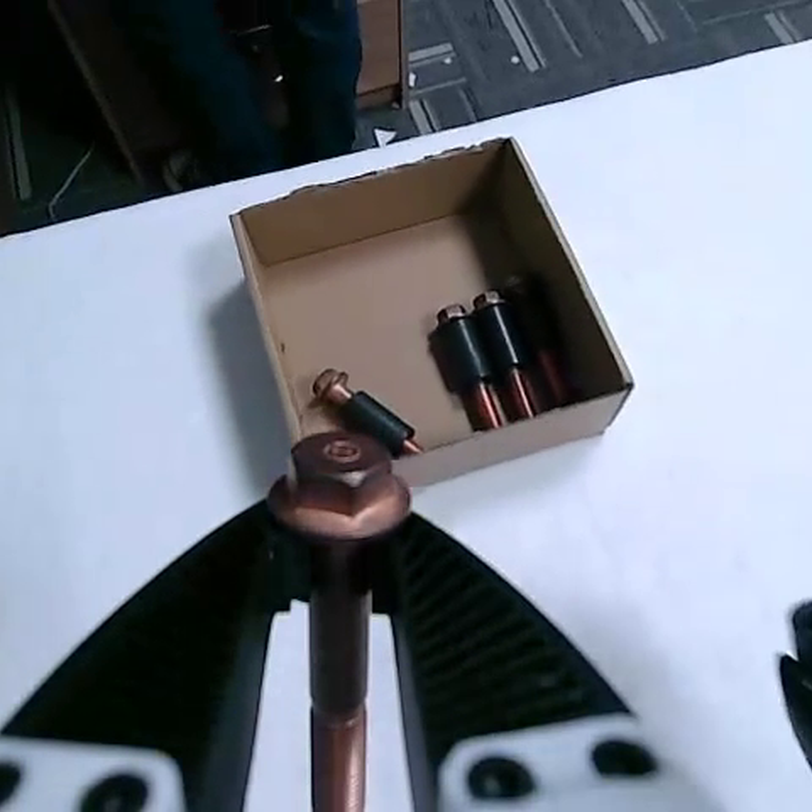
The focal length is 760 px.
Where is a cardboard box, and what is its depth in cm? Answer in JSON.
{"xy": [356, 261], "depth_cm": 42.8}
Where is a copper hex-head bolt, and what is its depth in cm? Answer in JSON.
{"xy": [340, 498], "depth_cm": 12.0}
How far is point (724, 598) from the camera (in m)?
0.346
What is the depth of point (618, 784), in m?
0.074
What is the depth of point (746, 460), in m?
0.371
